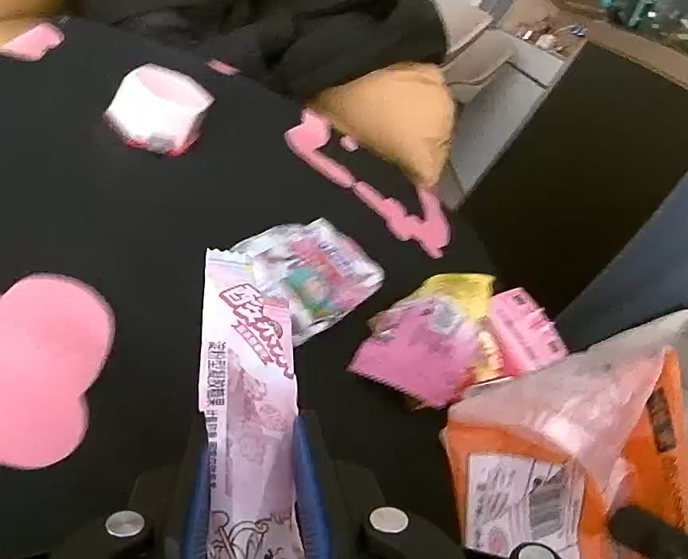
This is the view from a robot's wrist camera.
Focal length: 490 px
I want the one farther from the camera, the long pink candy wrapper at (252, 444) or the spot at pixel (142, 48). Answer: the spot at pixel (142, 48)
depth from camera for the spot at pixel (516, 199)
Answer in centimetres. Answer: 84.5cm
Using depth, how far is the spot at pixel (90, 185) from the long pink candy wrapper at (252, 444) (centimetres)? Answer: 19.1cm
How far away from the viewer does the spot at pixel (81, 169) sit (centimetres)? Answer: 23.9cm
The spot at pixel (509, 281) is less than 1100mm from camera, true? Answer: yes
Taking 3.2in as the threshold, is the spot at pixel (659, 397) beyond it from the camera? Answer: yes
